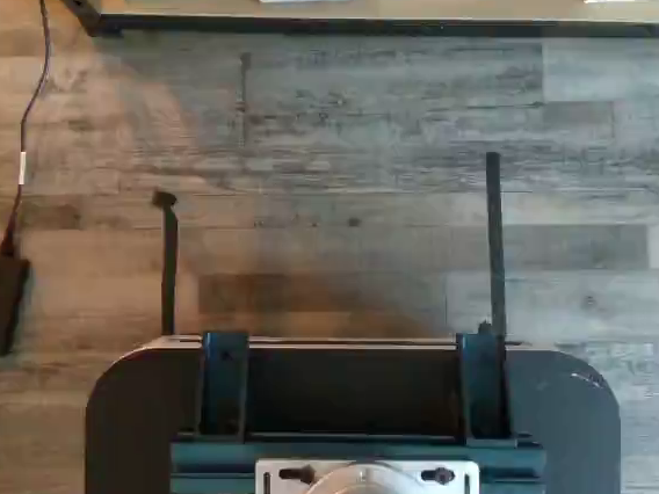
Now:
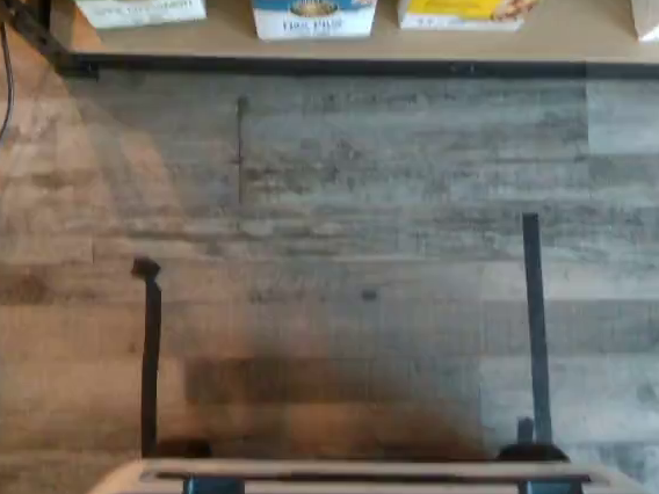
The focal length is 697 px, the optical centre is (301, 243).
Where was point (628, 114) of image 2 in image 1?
[577, 66]
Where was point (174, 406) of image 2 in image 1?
[188, 312]
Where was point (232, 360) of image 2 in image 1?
[238, 276]
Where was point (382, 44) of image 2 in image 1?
[364, 6]
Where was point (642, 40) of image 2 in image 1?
[587, 2]
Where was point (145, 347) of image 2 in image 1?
[164, 266]
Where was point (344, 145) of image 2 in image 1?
[333, 95]
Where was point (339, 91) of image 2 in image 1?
[329, 47]
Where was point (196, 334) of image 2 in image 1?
[207, 255]
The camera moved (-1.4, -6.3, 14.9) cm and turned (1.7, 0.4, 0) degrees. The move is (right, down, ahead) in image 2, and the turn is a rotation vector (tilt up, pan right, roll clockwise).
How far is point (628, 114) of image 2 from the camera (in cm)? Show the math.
Same point in image 1: (577, 66)
Lens distortion: small
Corrected for the turn = (577, 66) rotated by (-1.7, -0.4, 0) degrees = (569, 88)
Disparity in x = 569 - 628 = -59 px
Pixels from centre = 569 - 301 = 268 px
Depth = (focal length * move right - pixels from centre * move ahead) / disparity = (697 * (-1.4) - 268 * 14.9) / (-59) = (-975.8 - 3993.2) / (-59) = -4969 / (-59) = 84.2 cm
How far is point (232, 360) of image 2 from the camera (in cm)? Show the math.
Same point in image 1: (238, 276)
Lens distortion: small
Corrected for the turn = (238, 276) rotated by (-1.7, -0.4, 0) degrees = (233, 297)
Disparity in y = 297 - 360 = -63 px
Pixels from centre = 297 - 243 = 54 px
Depth = (focal length * move down - pixels from centre * move ahead) / disparity = (697 * (-6.3) - 54 * 14.9) / (-63) = (-4391.1 - 804.6) / (-63) = -5195.7 / (-63) = 82.5 cm
